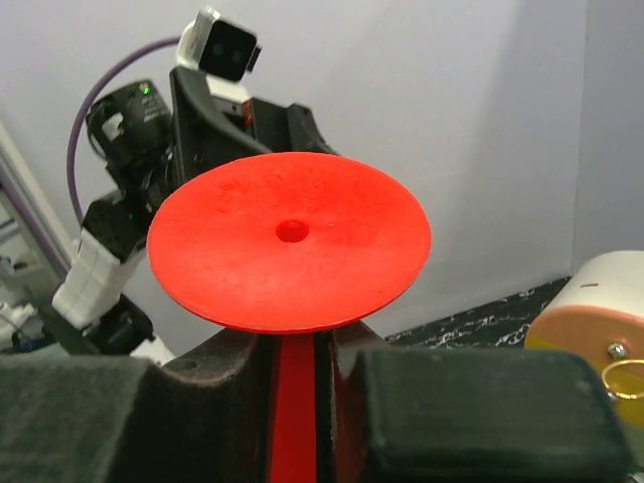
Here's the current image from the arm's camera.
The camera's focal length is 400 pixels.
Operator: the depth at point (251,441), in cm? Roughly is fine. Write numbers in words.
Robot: Seven centimetres
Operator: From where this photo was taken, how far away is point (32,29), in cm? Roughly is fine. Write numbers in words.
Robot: Fifty-seven centimetres
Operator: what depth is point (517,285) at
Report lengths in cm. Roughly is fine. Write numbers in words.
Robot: Ninety-four centimetres
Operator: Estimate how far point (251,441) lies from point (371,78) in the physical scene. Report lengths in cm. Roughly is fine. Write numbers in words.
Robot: Seventy centimetres
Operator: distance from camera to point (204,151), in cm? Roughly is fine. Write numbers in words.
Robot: Twenty-six centimetres
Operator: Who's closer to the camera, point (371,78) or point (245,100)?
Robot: Point (245,100)
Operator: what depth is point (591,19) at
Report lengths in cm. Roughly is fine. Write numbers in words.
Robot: Seventy-one centimetres
